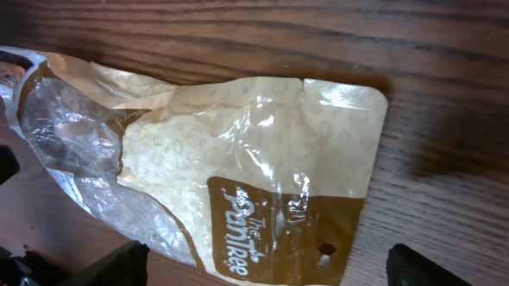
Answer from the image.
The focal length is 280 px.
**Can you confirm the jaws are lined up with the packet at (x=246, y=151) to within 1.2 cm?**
no

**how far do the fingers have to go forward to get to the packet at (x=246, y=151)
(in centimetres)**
2.9

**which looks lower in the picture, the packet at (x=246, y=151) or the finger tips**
the finger tips

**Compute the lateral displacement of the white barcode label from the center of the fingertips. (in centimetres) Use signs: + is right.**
-12.7

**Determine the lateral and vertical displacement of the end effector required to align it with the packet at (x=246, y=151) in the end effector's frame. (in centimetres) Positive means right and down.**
[-1.1, -2.6]

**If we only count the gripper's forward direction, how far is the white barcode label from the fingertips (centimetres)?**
7.4

